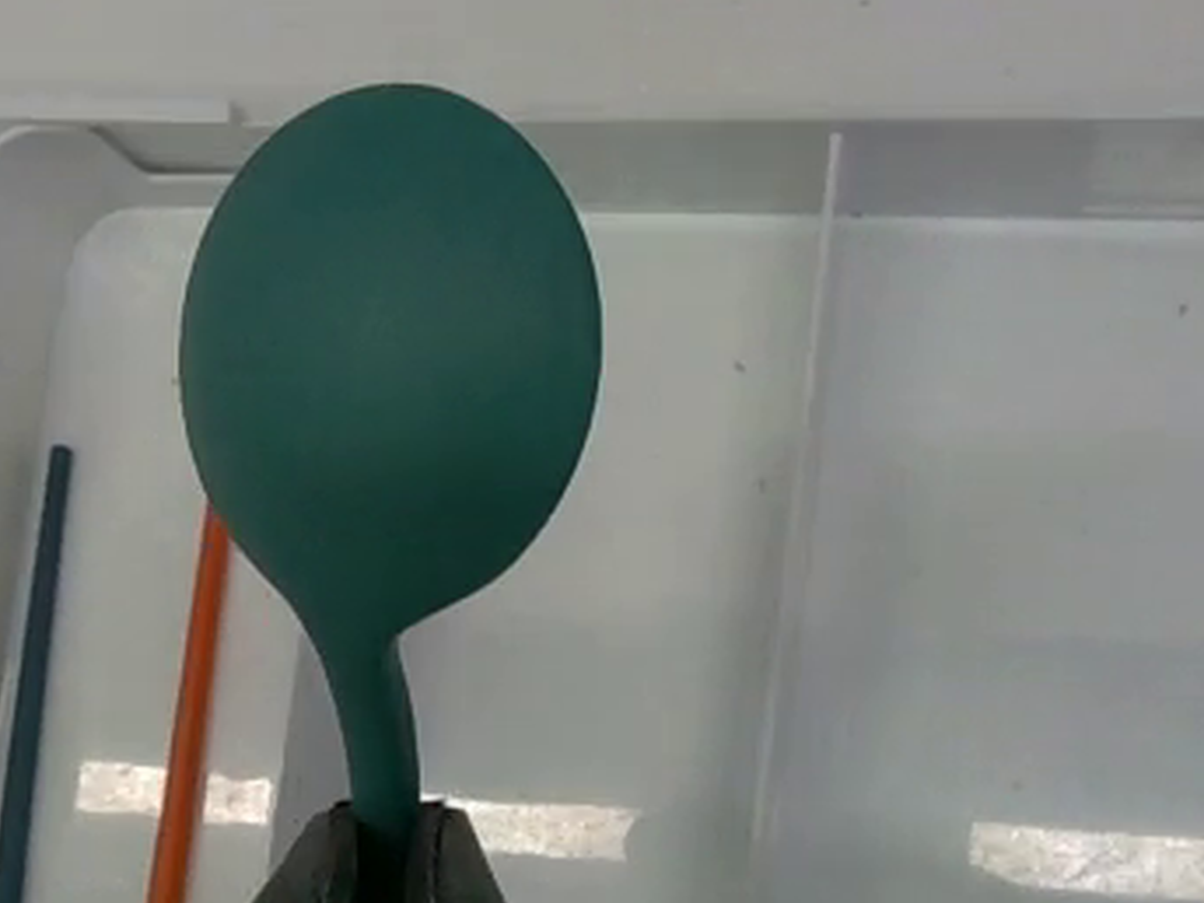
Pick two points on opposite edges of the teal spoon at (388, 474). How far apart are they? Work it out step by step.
True size ≈ 3.3 cm
Opposite edges: (182, 381), (529, 539)
Size in pixels = √((529 - 182)² + (539 - 381)²) = 381 px
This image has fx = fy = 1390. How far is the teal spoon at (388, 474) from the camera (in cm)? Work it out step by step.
Depth = focal length × true size / size in pixels = 1390 × 3.3 / 381 = 12.0 cm
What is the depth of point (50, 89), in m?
0.308
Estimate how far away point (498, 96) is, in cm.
27.1
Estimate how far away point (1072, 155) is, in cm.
22.0
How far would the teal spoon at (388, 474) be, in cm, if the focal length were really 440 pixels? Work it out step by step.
Depth = focal length × true size / size in pixels = 440 × 3.3 / 381 = 3.8 cm
